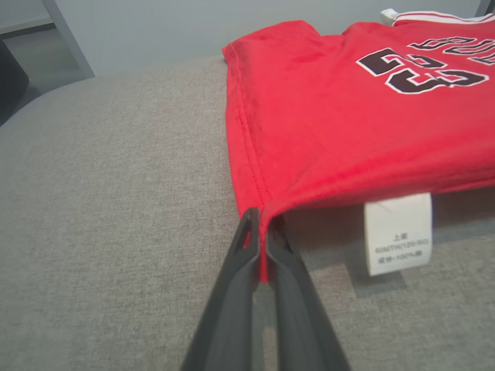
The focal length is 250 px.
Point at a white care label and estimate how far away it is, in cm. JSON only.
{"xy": [398, 217], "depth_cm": 9.8}
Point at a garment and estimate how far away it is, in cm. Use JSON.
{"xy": [438, 103], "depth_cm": 15.5}
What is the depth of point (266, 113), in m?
0.183
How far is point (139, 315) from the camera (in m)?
0.125
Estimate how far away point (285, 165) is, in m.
0.143
